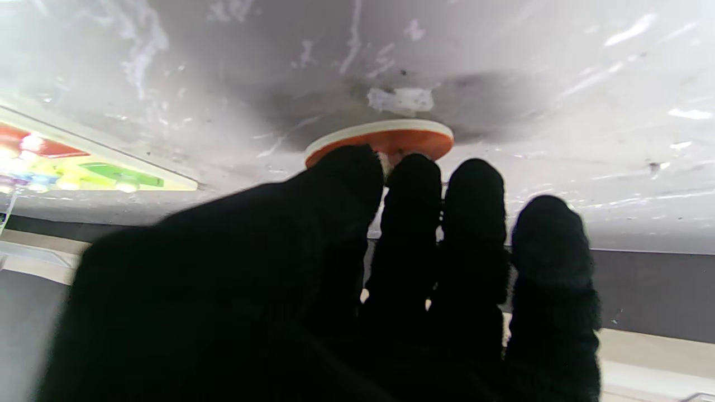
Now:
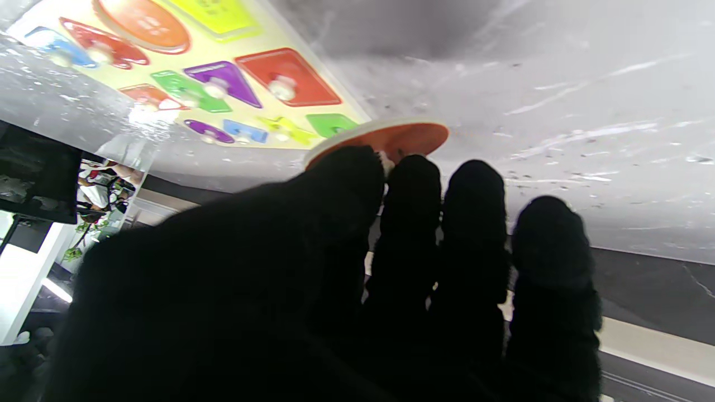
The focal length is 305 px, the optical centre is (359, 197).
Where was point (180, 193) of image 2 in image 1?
[54, 230]
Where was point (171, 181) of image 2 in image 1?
[39, 217]
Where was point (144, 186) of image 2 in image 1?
[8, 227]
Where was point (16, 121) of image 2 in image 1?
out of view
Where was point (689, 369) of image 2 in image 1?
hidden
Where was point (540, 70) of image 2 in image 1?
[239, 123]
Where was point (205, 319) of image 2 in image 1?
on the gripper
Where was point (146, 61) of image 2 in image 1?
out of view
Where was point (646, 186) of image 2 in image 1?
hidden
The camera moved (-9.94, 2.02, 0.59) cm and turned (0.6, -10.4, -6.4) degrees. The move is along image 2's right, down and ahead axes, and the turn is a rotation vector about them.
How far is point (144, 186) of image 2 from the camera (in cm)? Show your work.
Match in image 1: (8, 227)
Lens distortion: too large to triangulate
Depth by eye ≈ 90.4 cm
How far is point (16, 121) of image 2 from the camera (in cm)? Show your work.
Match in image 1: out of view, so can't triangulate
Depth by eye ≈ 56.6 cm
